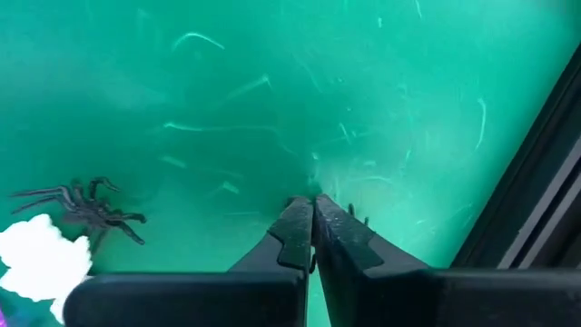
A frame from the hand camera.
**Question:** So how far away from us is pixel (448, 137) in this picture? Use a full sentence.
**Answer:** The camera's distance to pixel (448, 137) comes out to 110 millimeters.

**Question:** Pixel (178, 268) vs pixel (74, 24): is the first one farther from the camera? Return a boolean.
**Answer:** True

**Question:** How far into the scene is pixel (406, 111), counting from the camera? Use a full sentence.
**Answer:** In camera coordinates, pixel (406, 111) has a depth of 101 millimeters.

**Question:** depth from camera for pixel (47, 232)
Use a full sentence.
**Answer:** The distance between the lens and pixel (47, 232) is 85 millimeters.

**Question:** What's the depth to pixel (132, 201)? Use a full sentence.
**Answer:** Relative to the camera, pixel (132, 201) sits at a depth of 90 millimeters.

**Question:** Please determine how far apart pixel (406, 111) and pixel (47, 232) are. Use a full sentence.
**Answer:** The actual distance between pixel (406, 111) and pixel (47, 232) is close to 118 millimeters.

